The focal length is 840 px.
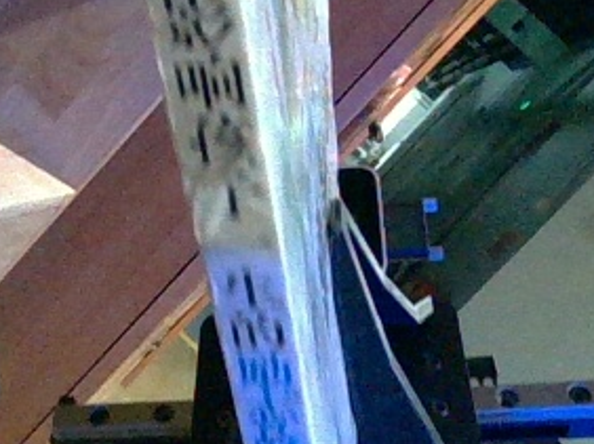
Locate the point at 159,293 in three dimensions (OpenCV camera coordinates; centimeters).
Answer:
(-14.1, 7.2, 85.2)

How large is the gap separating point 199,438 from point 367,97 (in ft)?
2.074

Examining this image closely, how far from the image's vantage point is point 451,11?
0.789 m

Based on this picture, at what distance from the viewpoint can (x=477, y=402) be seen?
0.214 m

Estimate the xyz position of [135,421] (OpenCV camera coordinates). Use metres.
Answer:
(-0.043, 0.053, 0.222)

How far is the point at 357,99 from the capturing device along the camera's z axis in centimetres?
80.3

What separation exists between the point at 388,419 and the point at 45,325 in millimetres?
735

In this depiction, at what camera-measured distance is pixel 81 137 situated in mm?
713

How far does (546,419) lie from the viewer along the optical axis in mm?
214

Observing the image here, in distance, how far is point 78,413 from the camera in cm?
22.5

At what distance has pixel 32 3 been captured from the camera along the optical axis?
0.707 meters

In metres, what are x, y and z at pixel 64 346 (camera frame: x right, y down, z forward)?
(-0.242, 0.129, 0.867)

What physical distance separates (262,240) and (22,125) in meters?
0.682

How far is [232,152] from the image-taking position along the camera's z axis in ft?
0.255

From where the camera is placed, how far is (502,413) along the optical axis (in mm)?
216

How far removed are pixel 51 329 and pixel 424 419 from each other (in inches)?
29.02

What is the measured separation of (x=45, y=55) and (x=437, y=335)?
1.922 feet
